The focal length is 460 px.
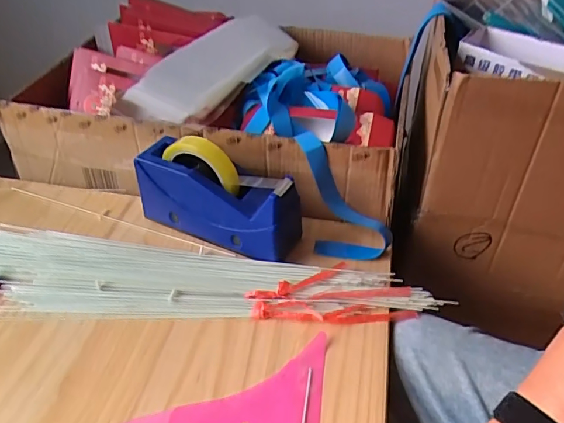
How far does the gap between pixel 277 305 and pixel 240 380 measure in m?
0.088

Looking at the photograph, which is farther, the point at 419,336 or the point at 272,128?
the point at 272,128

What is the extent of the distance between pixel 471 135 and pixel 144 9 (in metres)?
0.691

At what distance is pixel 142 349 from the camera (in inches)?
18.54

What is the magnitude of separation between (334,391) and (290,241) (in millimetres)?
196

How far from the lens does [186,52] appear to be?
0.779 metres

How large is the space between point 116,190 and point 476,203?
50.7 cm

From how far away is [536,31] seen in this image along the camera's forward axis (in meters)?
0.685

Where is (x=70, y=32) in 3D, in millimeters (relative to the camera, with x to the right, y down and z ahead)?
(-648, -549, 1419)

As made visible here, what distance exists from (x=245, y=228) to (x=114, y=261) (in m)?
0.165

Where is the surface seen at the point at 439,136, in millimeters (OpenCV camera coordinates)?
(182, -87, 538)

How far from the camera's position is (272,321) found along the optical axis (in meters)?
0.492

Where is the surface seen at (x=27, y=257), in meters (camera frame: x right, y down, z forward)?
(-0.310, 0.056, 0.564)

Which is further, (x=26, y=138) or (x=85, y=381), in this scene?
(x=26, y=138)

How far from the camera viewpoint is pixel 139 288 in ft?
1.711

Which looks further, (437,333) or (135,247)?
(135,247)

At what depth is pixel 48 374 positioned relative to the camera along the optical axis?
45.1 cm

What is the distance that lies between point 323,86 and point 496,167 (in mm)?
274

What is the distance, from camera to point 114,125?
64.0cm

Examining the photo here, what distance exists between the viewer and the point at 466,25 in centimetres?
70.8

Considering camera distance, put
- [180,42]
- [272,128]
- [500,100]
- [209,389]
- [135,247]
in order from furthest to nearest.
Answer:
[180,42] > [272,128] > [135,247] > [500,100] > [209,389]

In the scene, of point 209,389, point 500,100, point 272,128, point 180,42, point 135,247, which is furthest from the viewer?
point 180,42

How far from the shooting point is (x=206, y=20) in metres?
0.901
